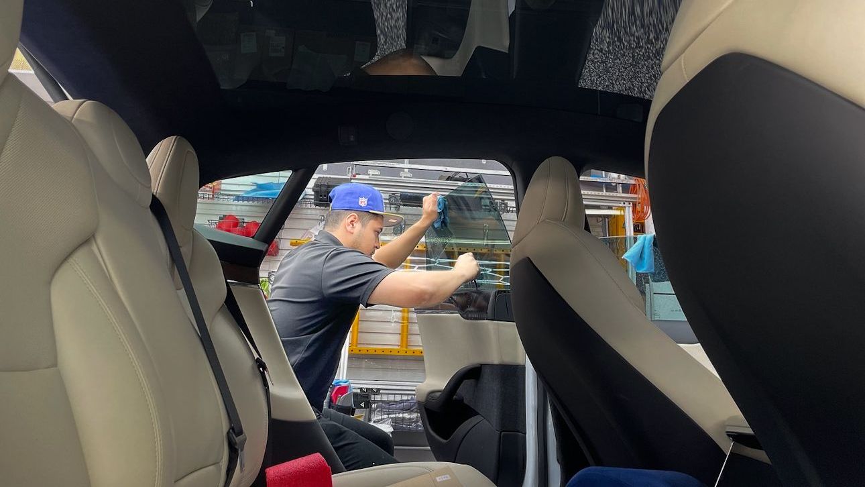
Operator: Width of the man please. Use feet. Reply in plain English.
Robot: For the man, the width is 1.7 ft.
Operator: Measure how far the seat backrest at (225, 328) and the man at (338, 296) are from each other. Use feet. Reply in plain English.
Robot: From the seat backrest at (225, 328) to the man at (338, 296) it is 2.4 ft.
